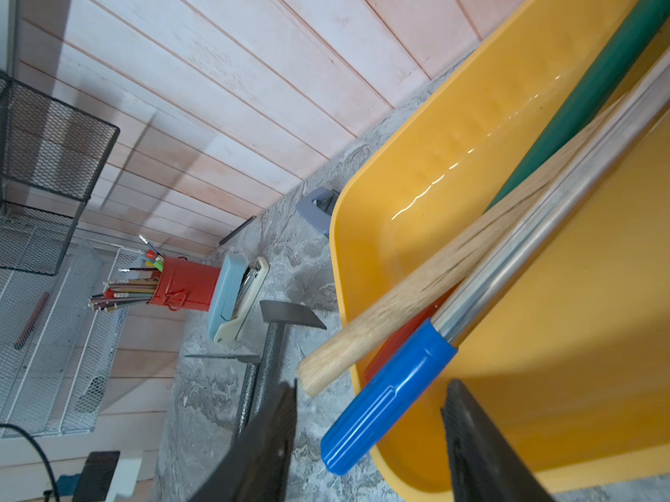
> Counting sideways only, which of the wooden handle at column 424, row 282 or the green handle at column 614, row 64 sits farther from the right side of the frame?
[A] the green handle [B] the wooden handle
[B]
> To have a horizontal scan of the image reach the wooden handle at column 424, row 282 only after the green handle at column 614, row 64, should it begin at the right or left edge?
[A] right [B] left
[A]
